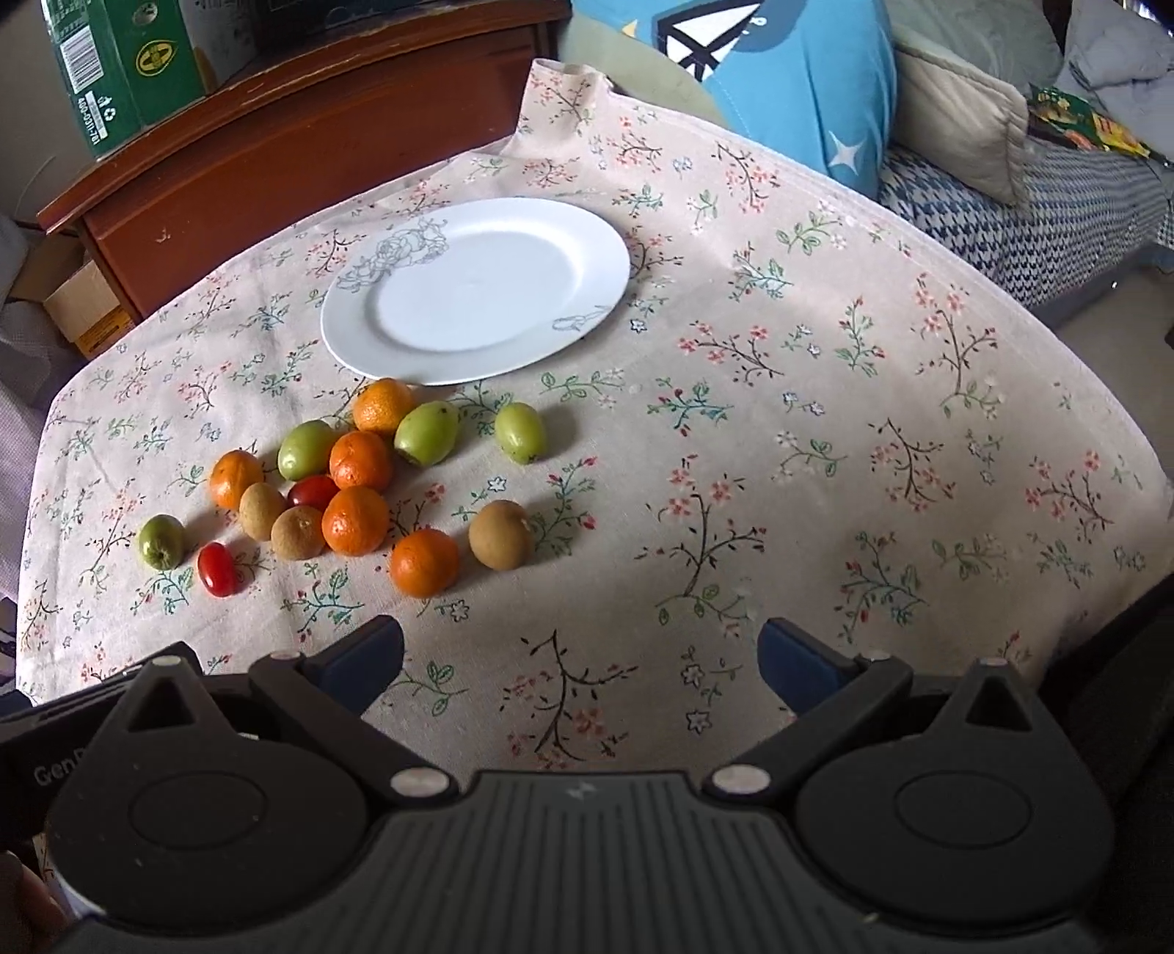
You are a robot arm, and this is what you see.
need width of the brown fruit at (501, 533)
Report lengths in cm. 2.6 cm
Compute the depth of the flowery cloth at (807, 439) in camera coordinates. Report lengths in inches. 10.1 in
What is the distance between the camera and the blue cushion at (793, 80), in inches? 8.5 in
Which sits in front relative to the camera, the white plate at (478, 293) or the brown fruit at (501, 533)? the brown fruit
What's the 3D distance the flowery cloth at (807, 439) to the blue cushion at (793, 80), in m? 0.201 m
